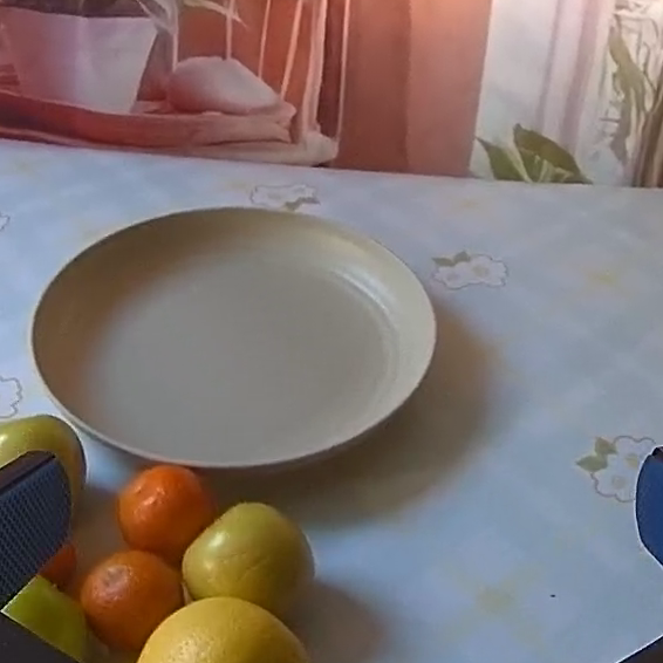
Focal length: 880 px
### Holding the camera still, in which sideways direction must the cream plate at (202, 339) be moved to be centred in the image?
right

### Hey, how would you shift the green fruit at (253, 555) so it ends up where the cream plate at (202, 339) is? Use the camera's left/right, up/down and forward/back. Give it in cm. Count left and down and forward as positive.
4.2, -5.9, 15.2

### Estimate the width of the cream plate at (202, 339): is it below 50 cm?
yes

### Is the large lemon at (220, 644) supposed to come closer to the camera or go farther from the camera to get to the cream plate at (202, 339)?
farther

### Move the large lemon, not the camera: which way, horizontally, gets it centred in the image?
right

